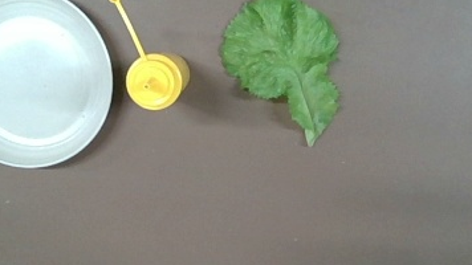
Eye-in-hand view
> Planning a pinch grasp on the leaf located at x=279, y=47: how wide is it?
~14.3 cm
> What's the camera depth reading for the leaf located at x=279, y=47?
~55.0 cm
